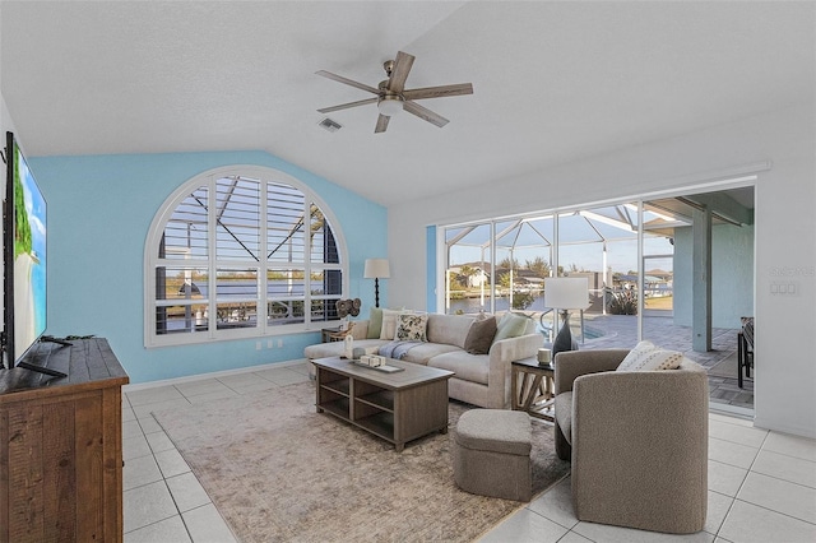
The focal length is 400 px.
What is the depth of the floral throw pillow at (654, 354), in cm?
218.2
